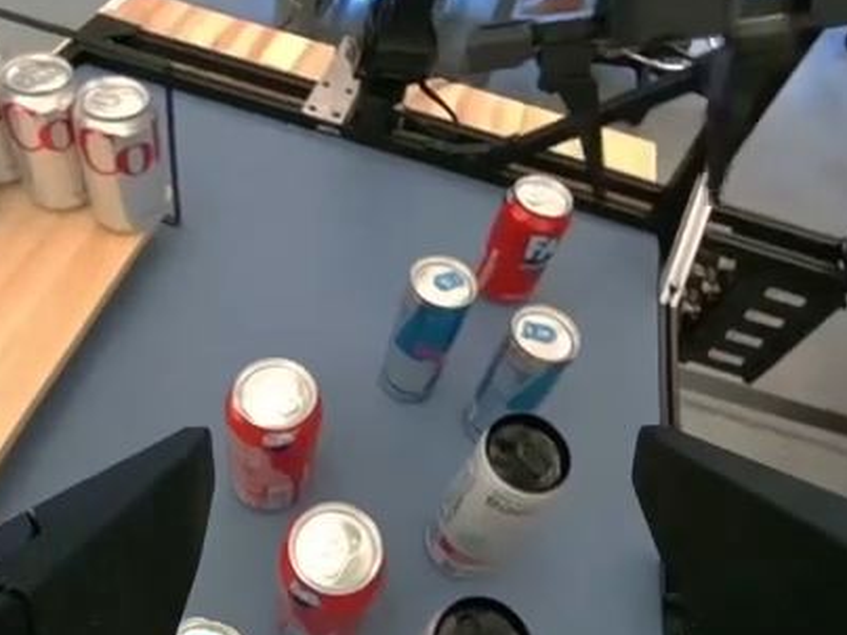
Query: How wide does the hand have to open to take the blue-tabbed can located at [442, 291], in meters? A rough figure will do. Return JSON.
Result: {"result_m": 0.05}
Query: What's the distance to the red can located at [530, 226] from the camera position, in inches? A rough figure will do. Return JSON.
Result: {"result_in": 24}
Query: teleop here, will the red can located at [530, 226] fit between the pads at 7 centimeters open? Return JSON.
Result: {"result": true}
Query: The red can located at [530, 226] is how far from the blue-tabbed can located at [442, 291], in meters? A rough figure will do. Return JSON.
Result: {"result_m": 0.16}
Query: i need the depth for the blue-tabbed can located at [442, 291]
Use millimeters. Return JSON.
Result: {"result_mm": 516}
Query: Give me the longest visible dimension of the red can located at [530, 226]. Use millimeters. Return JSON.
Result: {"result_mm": 131}
